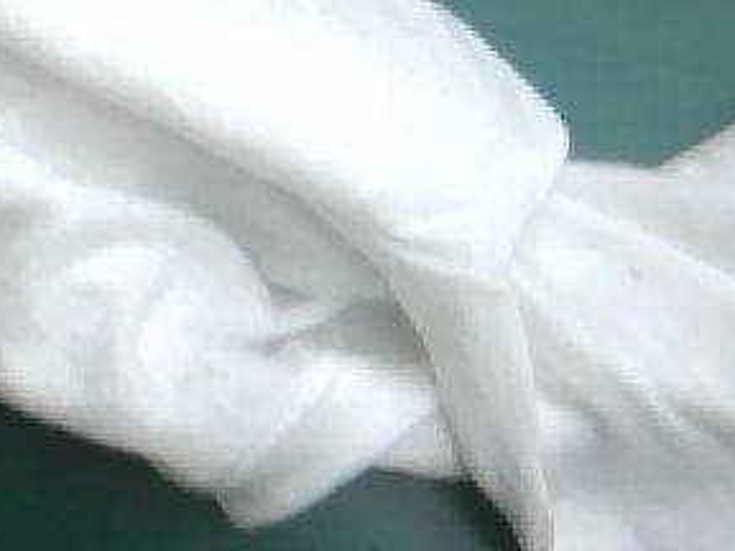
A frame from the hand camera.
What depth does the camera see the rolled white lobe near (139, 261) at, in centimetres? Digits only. 28.1
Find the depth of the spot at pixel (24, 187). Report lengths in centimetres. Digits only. 27.9
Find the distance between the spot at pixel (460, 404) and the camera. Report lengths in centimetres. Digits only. 28.4
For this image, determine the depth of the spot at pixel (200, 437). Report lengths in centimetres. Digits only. 26.2
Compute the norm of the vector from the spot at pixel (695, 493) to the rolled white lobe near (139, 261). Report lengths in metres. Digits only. 0.136
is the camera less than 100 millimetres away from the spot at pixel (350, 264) No
